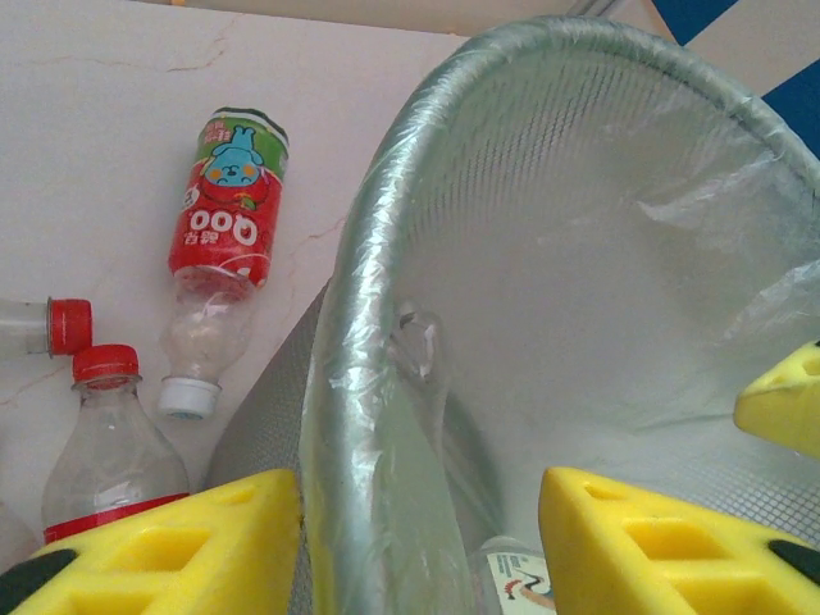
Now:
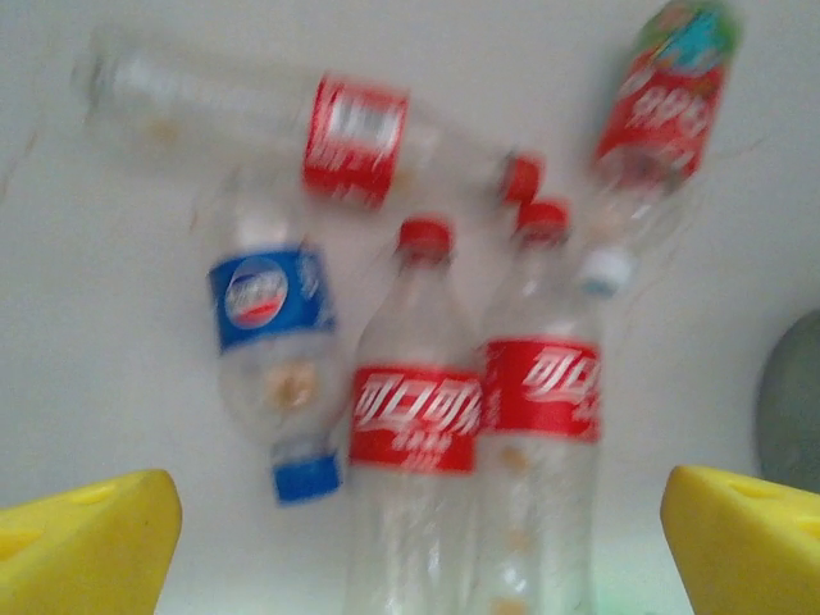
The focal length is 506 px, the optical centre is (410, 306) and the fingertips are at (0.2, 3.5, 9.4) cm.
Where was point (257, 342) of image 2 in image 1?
out of view
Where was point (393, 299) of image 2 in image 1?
out of view
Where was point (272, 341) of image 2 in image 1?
out of view
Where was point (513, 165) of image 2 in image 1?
[53, 315]
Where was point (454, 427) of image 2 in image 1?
out of view
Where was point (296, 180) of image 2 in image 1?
out of view
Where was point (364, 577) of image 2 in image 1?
out of view
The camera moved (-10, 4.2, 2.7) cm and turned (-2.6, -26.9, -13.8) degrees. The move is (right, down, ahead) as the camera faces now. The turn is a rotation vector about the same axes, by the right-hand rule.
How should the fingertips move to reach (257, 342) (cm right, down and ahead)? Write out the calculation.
Same point in image 1: out of view, so can't triangulate
Estimated depth ≈ 22.3 cm
Right of the camera = (x - centre x) × depth / focal length = (257 - 410) × 22.3 / 506 = -6.7 cm
Down from the camera = (y - centre y) × depth / focal length = (342 - 306) × 22.3 / 506 = 1.6 cm
Offset = (right, down, depth) - fingertips = (-6.7, 1.6, 22.3) - (0.2, 3.5, 9.4) = (-6.9, -1.9, 12.9) cm
Between the fingers? no
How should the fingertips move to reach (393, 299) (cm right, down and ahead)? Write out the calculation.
Same point in image 1: out of view, so can't triangulate
Estimated depth ≈ 26.2 cm
Right of the camera = (x - centre x) × depth / focal length = (393 - 410) × 26.2 / 506 = -0.9 cm
Down from the camera = (y - centre y) × depth / focal length = (299 - 306) × 26.2 / 506 = -0.4 cm
Offset = (right, down, depth) - fingertips = (-0.9, -0.4, 26.2) - (0.2, 3.5, 9.4) = (-1.1, -3.9, 16.8) cm
Between the fingers? no
